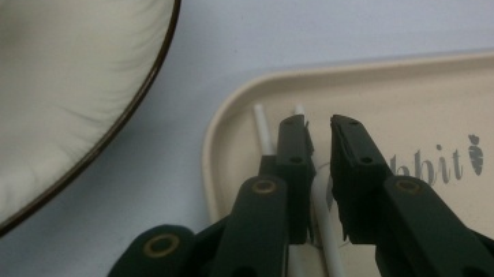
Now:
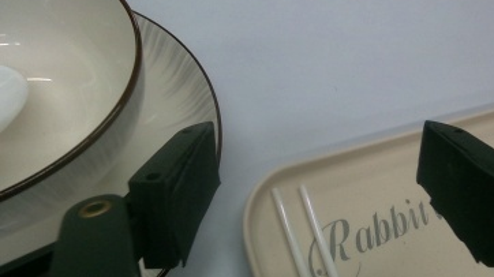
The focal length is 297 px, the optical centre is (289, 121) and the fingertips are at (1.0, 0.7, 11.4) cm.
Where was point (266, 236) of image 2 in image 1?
[240, 167]
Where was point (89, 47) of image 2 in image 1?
out of view
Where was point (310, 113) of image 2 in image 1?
[322, 18]
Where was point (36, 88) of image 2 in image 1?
out of view
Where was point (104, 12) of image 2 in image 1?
out of view
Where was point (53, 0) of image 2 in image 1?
out of view
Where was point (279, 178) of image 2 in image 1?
[265, 91]
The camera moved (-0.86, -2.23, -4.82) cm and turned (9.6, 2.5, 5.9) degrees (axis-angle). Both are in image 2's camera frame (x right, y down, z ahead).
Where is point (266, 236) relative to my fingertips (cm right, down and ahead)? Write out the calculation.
Same point in image 1: (240, 167)
Lens distortion: small
Without the rotation = (240, 167) rotated by (-9.6, -2.5, -5.9) degrees = (232, 226)
Parallax in x = 232 − 266 = -34 px
Pixels from centre = 232 − 289 = -57 px
Depth = (focal length × move right − pixels from centre × move ahead) ÷ parallax = (297 × (-0.86) − (-57) × (-4.82)) ÷ (-34) = (-255.42 − 274.74) ÷ (-34) = -530.16 ÷ (-34) = 15.6 cm
Right of the camera = (x − centre x) × depth ÷ focal length = (266 − 289) × 15.6 ÷ 297 = -1.2 cm
Down from the camera = (y − centre y) × depth ÷ focal length = (236 − 121) × 15.6 ÷ 297 = 6.0 cm
From the fingertips = (right, down, depth) − fingertips = (-1.2, 6.0, 15.6) − (1.0, 0.7, 11.4) = (-2.2, 5.3, 4.2) cm
If I closed now, would that point be between the fingertips? no
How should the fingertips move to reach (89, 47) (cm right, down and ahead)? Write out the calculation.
Same point in image 1: out of view, so can't triangulate
Depth ≈ 13.6 cm
Right of the camera = (x − centre x) × depth ÷ focal length = (89 − 289) × 13.6 ÷ 297 = -9.2 cm
Down from the camera = (y − centre y) × depth ÷ focal length = (47 − 121) × 13.6 ÷ 297 = -3.4 cm
From the fingertips = (right, down, depth) − fingertips = (-9.2, -3.4, 13.6) − (1.0, 0.7, 11.4) = (-10.2, -4.1, 2.2) cm
If I closed now, would that point be between the fingertips? no
